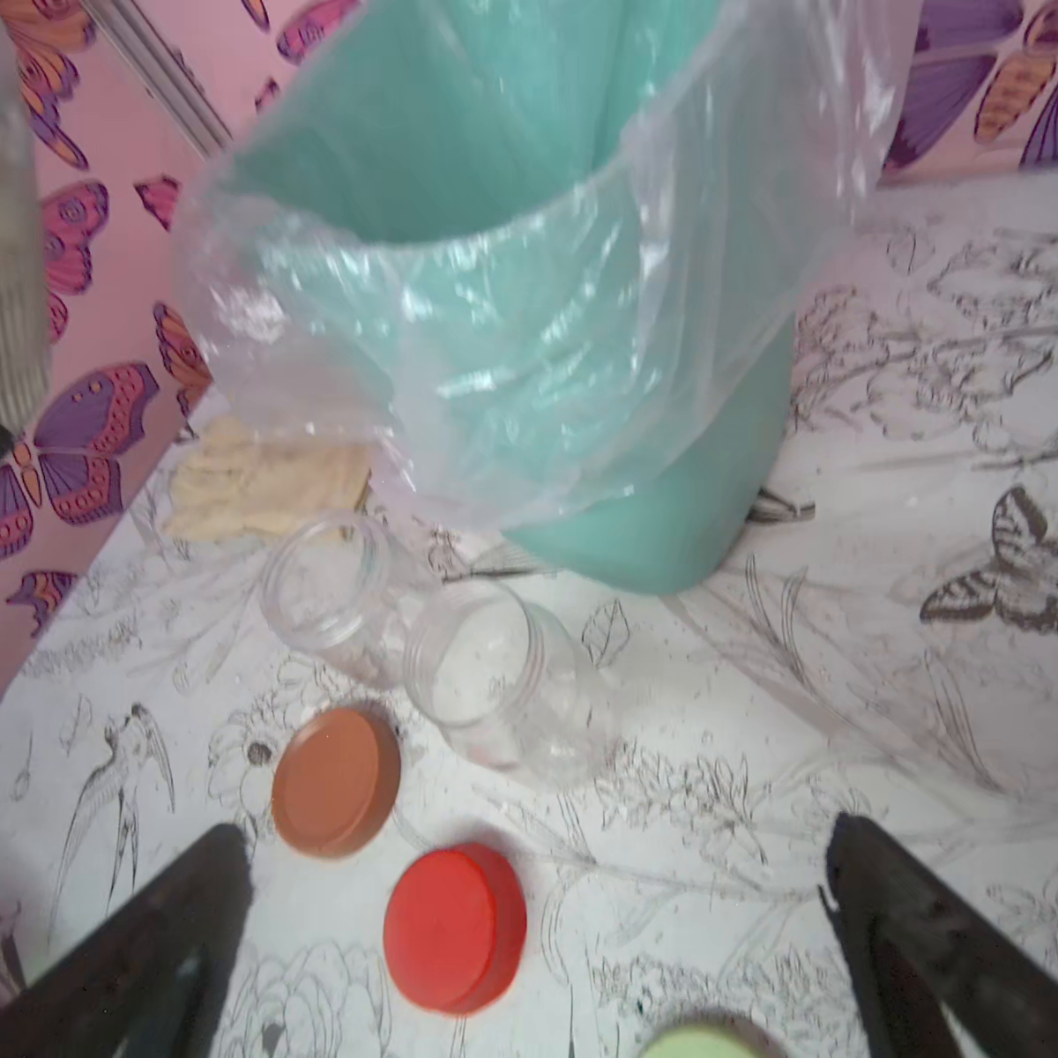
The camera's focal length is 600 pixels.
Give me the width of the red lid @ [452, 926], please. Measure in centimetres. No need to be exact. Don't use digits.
seven centimetres
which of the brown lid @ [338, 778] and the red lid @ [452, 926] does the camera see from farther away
the brown lid
